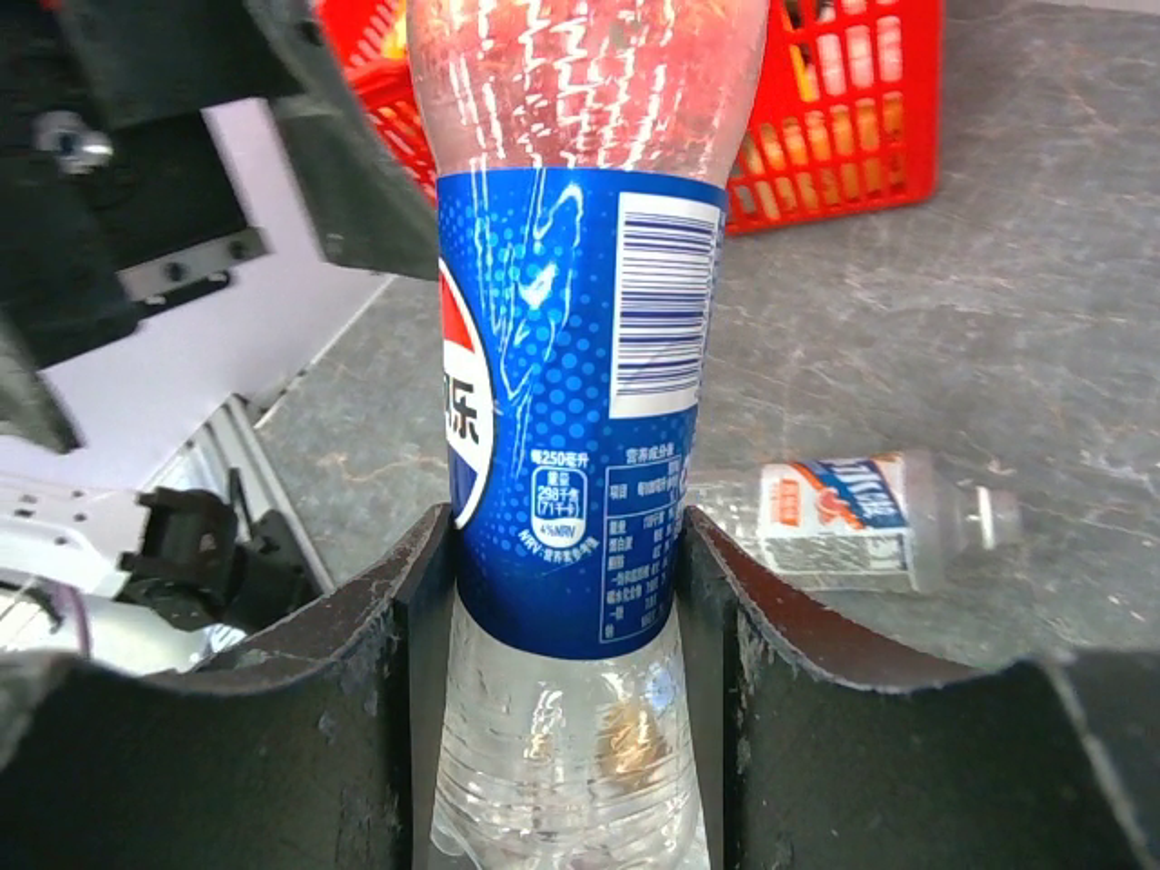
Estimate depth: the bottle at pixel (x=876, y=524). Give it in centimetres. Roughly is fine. About 34 cm.
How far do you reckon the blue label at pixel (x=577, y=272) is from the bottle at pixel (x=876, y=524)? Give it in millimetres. Estimated: 284 mm.
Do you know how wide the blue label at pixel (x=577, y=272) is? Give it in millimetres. Close to 42 mm.
